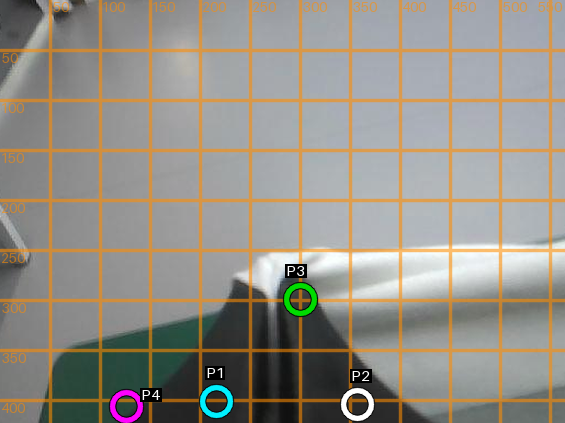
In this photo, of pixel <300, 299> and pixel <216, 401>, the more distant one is pixel <300, 299>.
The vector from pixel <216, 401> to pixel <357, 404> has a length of 0.02 metres.
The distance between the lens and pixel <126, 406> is 0.73 metres.
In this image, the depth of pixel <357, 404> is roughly 0.07 metres.
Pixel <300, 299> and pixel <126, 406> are 0.70 metres apart.
